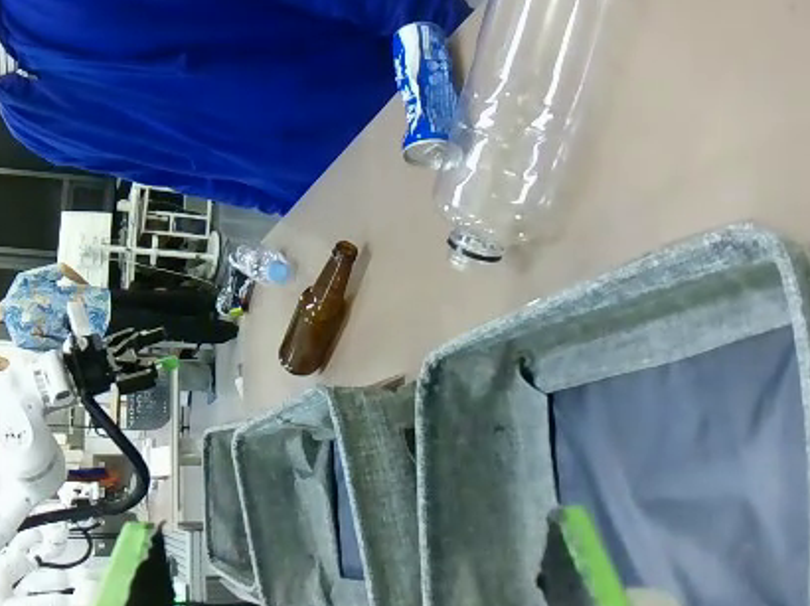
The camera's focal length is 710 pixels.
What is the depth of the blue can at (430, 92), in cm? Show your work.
Physical size ≈ 4.6 cm
Endpoints: (401, 96), (454, 90)
Apparent size = √((454 - 401)² + (96 - 90)²) = 53 px
Depth = focal length · physical size / apparent size = 710 · 4.6 / 53 = 61.6 cm
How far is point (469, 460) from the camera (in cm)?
47.7
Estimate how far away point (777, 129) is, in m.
0.30
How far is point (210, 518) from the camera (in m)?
1.11
